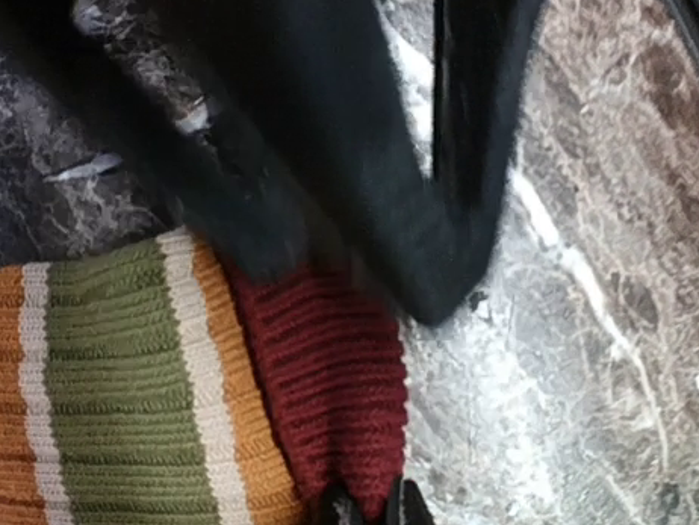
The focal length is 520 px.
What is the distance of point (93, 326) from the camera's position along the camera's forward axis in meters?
0.095

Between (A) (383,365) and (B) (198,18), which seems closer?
(B) (198,18)

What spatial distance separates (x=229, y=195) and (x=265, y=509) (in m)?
0.060

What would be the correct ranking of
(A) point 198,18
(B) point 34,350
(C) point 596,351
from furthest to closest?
(C) point 596,351 → (B) point 34,350 → (A) point 198,18

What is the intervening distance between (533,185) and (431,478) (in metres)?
0.070

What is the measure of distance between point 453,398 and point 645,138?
0.086 meters

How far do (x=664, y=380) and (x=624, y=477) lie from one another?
0.089 ft

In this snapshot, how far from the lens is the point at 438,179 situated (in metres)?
0.066

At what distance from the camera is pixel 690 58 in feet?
0.424

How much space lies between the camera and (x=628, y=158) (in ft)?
0.396

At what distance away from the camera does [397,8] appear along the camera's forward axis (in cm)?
11.6

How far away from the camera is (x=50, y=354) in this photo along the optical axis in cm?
9.3

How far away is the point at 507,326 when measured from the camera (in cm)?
11.1

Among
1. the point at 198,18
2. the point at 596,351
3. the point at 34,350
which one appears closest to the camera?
the point at 198,18

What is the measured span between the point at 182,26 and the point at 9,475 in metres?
0.103

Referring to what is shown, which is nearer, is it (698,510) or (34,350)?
(34,350)

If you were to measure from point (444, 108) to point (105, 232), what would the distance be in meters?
0.075

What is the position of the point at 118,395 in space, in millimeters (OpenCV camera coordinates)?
(-45, 26, 93)

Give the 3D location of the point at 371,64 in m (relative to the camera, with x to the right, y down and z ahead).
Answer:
(0.002, -0.016, 0.039)

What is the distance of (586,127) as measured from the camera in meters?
0.120

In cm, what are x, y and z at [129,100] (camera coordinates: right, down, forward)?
(-3.5, -2.5, 7.4)

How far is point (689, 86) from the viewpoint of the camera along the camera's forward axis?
12.8 cm

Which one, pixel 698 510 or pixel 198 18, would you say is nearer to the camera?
pixel 198 18
